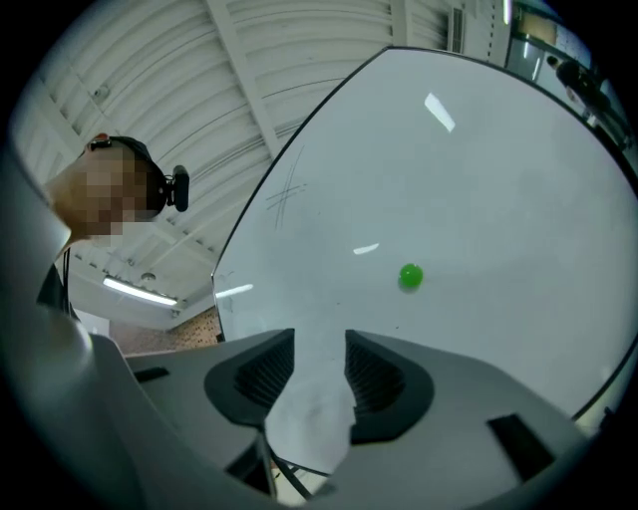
Work out how far the spot at 343,154 is from the camera's viewpoint. (Unit: centimeters)
27.3
Work out how far the spot at 209,307 is from the camera's viewpoint. (Unit: centimeters)
262.5
Work out how far the spot at 206,313 is from the camera's viewpoint. (Unit: centimeters)
260.4
